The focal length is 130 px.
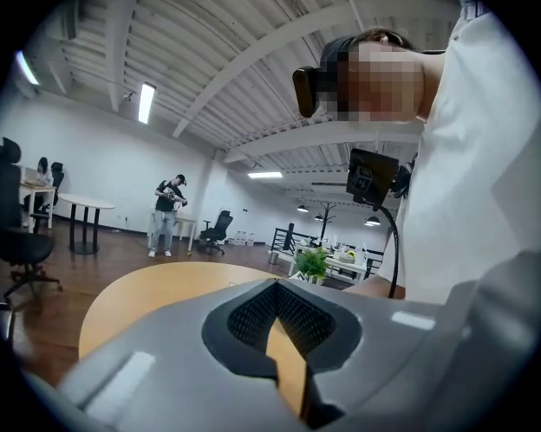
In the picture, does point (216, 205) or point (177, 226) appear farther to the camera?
point (216, 205)

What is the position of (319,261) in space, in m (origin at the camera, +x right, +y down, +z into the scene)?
(0.207, 0.192, 0.519)

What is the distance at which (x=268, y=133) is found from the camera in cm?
263.1

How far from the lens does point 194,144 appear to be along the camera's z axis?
3.242m

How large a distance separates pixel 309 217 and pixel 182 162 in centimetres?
465.9

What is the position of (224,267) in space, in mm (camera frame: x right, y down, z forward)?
(-327, 362, 864)

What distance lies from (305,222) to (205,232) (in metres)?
3.583

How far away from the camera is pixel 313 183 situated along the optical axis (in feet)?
14.534

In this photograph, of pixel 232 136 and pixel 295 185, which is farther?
pixel 295 185

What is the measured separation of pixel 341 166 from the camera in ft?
10.240

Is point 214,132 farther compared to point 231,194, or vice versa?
point 231,194

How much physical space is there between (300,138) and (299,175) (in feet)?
6.787

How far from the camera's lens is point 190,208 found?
11.563ft

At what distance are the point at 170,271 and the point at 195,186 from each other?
11.916 feet

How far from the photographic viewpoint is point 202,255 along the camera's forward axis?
107.27 inches

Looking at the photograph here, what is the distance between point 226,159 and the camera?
375.6 centimetres

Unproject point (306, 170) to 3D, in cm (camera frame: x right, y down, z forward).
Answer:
(115.0, -144.5, 397.1)

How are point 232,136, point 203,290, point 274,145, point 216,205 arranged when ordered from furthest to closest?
point 216,205
point 232,136
point 274,145
point 203,290

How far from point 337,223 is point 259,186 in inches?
136.46

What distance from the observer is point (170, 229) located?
214.5cm

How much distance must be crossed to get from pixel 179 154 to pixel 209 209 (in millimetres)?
1834

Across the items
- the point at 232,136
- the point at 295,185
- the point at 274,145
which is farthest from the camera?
the point at 295,185

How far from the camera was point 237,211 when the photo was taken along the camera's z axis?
4.771m
